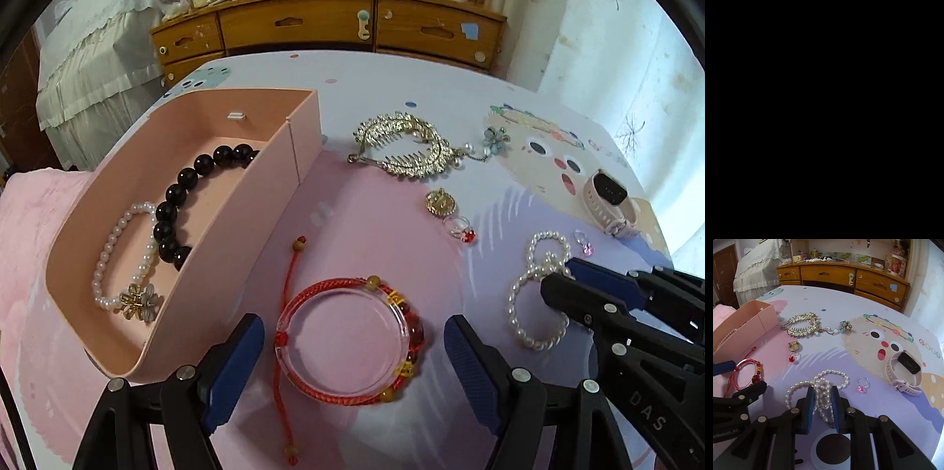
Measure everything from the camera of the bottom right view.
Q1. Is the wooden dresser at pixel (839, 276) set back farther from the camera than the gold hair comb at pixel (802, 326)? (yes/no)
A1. yes

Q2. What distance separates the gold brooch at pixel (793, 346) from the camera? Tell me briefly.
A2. About 16.7 centimetres from the camera.

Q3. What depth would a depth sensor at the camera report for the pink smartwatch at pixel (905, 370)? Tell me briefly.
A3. Roughly 14.4 centimetres.

